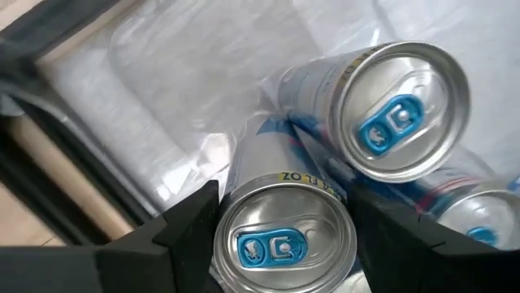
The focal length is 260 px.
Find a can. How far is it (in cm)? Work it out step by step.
Pixel: (284, 244)
Edge pixels: (221, 202), (342, 203)
Apparent size = √((342 − 221)² + (203 − 202)²) = 121 px
Actual size ≈ 4.3 cm
Depth = focal length × actual size ÷ apparent size = 260 × 4.3 ÷ 121 = 9.2 cm
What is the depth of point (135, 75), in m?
0.215
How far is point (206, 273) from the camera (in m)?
0.090
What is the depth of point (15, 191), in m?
0.211
